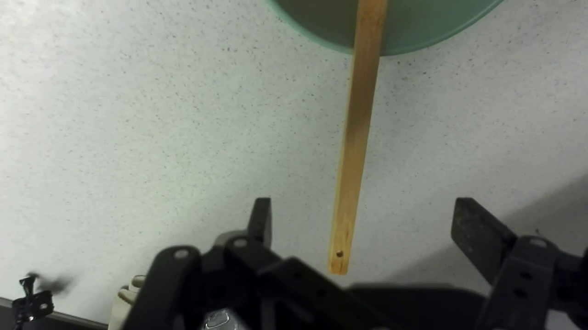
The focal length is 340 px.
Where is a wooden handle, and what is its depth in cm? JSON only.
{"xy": [358, 100], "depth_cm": 18.9}
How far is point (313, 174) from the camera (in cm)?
39.2
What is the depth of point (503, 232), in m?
0.126
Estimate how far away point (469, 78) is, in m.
0.319
